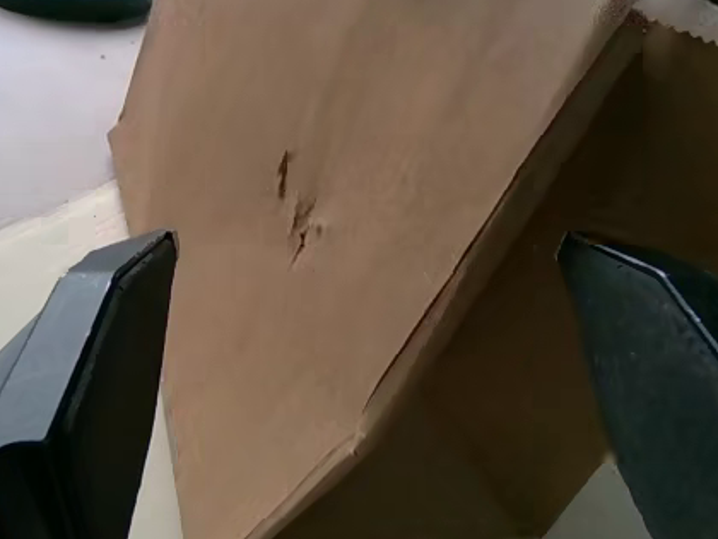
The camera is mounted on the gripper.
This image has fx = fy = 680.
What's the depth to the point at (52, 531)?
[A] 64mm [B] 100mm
[A]
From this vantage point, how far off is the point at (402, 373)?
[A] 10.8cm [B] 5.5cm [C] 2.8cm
[A]
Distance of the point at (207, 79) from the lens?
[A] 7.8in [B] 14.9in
[A]
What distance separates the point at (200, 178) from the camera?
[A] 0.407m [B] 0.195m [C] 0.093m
[B]
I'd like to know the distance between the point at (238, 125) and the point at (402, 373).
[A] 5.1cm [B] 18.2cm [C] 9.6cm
[C]
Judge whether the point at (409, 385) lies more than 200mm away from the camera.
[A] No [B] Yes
[A]
